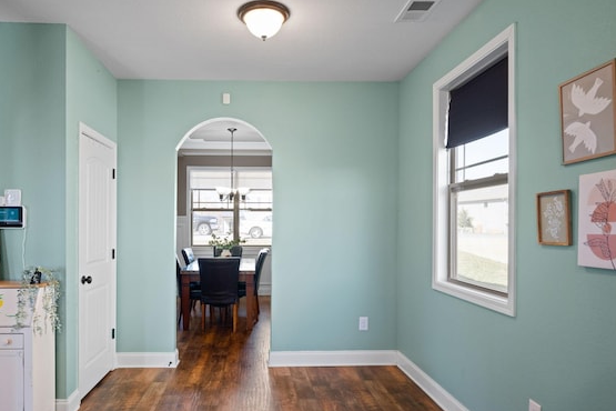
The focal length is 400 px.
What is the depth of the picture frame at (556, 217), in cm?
183.3
